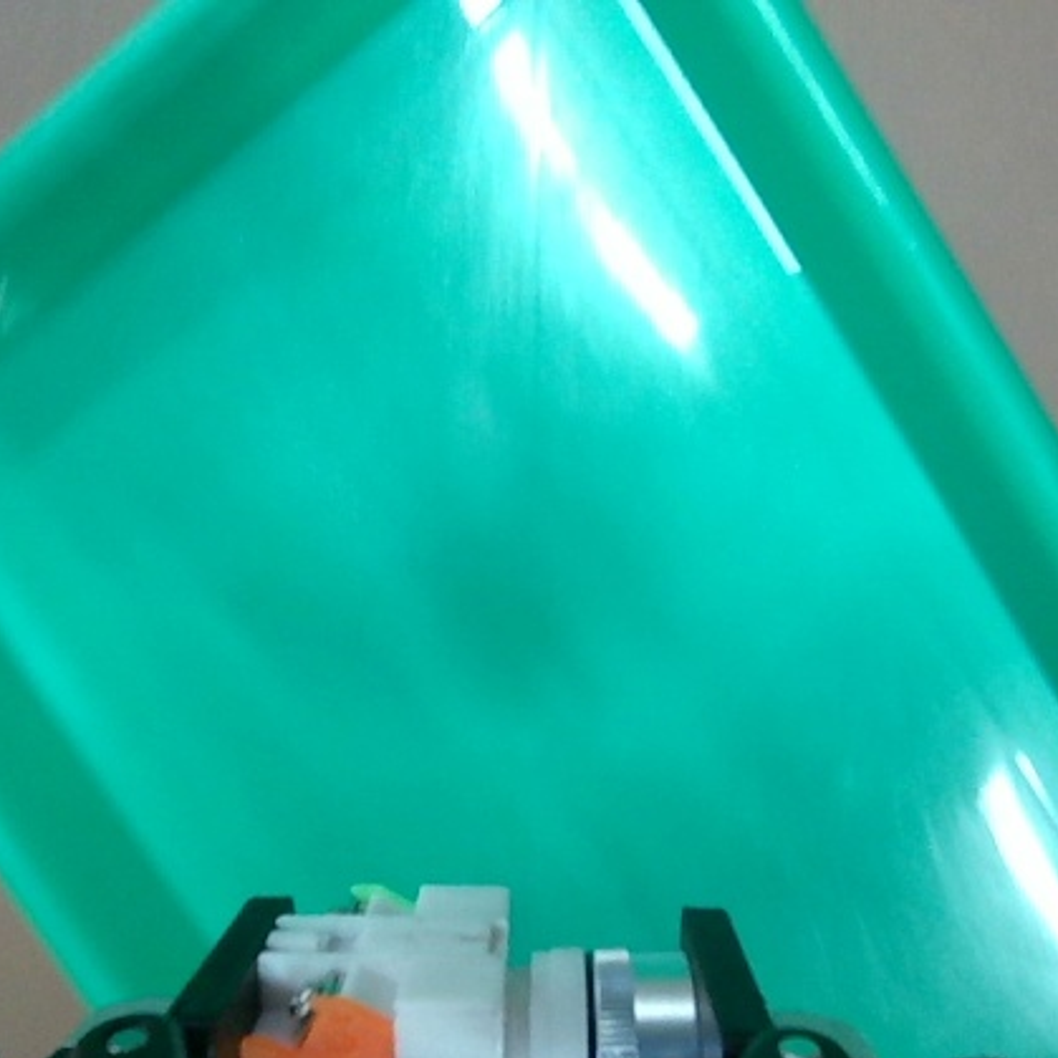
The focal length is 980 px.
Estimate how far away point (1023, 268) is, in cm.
19.7
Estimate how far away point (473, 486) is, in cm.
22.5
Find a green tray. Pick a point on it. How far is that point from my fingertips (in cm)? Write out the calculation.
Where the fingertips would meet: pixel (487, 986), depth ≈ 16.4 cm
Green tray: pixel (443, 440), depth ≈ 22.4 cm
Ahead = object depth − fingertip depth = 22.4 − 16.4 = 6.0 cm
Right of the fingertips ≈ -1.4 cm
Down from the fingertips ≈ -10.3 cm
Total distance = √(ahead² + right² + down²) = √(6.0² + (-1.4)² + (-10.3)²) = 12.0 cm
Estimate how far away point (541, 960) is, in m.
0.14
